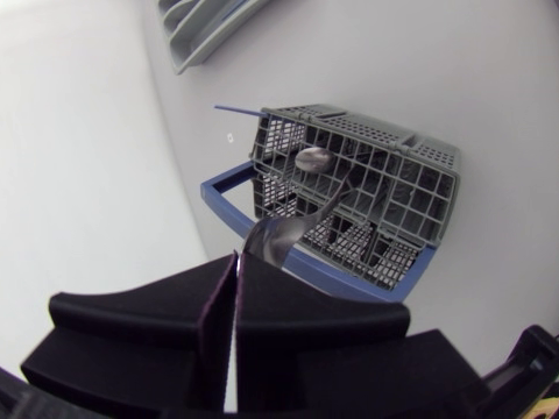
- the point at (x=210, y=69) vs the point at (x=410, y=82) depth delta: 0.216 metres
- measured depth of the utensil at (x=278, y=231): 0.135 metres
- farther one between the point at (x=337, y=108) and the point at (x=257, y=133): The point at (x=337, y=108)
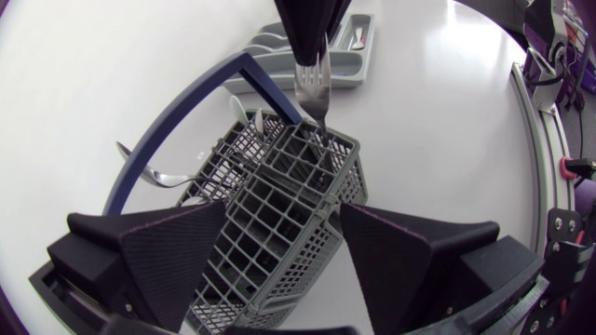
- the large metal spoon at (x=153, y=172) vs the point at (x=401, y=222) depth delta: 0.079 metres
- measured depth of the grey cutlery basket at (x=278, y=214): 0.156 metres
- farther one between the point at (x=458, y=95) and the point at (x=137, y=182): The point at (x=137, y=182)
